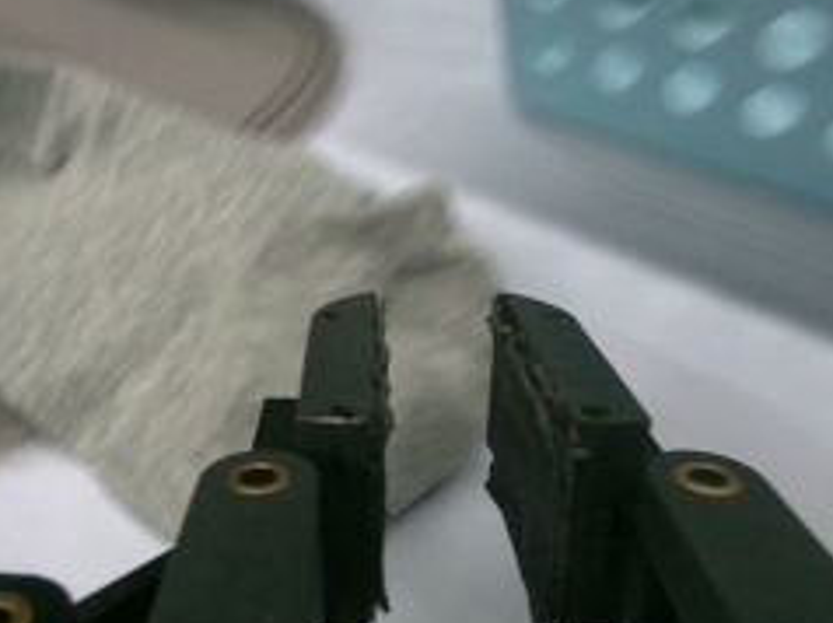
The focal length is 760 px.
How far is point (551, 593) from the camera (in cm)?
7.4
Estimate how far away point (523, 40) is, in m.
0.161
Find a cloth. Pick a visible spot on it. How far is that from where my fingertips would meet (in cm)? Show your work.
Where the fingertips would meet: at (429, 353), depth ≈ 11.2 cm
Cloth: at (117, 246), depth ≈ 16.7 cm
Forward = object depth - fingertip depth = 16.7 - 11.2 = 5.5 cm
Right of the fingertips ≈ -6.4 cm
Down from the fingertips ≈ -2.0 cm
Straight-line distance = √(forward² + right² + down²) = √(5.5² + (-6.4)² + (-2.0)²) = 8.7 cm
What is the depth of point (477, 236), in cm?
16.1
